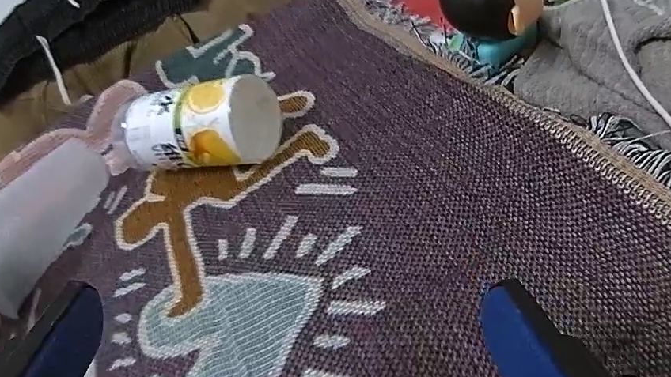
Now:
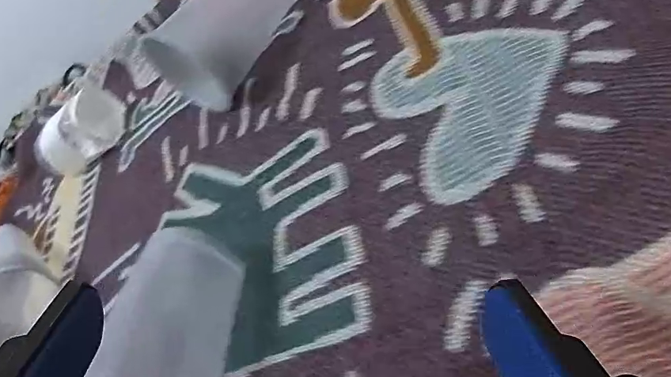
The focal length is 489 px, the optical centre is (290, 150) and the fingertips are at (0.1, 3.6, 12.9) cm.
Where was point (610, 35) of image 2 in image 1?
[367, 284]
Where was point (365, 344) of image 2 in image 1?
out of view
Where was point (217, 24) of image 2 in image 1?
[11, 232]
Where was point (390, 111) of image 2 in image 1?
[151, 349]
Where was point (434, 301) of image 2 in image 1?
out of view
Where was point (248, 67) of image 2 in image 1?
[36, 278]
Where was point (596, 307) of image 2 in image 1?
out of view
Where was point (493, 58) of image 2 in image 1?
[249, 305]
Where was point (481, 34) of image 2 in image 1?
[242, 277]
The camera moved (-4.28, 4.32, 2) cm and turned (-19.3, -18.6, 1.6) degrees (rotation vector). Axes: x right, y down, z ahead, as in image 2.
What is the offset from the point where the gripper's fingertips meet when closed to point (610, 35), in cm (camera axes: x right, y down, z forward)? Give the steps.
Match in image 1: (367, 284)
Lens distortion: too large to triangulate
Depth ≈ 19.6 cm
Right of the camera ≈ 15.6 cm
Down from the camera ≈ -5.6 cm
From the fingertips = (right, down, depth) - fingertips = (15.6, -5.6, 19.6) - (0.1, 3.6, 12.9) = (15.5, -9.2, 6.7) cm
Between the fingers? no
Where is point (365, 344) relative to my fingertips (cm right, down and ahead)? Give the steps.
Match in image 1: out of view, so can't triangulate
Depth ≈ 19.8 cm
Right of the camera ≈ 3.3 cm
Down from the camera ≈ 8.4 cm
From the fingertips = (right, down, depth) - fingertips = (3.3, 8.4, 19.8) - (0.1, 3.6, 12.9) = (3.2, 4.8, 6.9) cm
Between the fingers? no
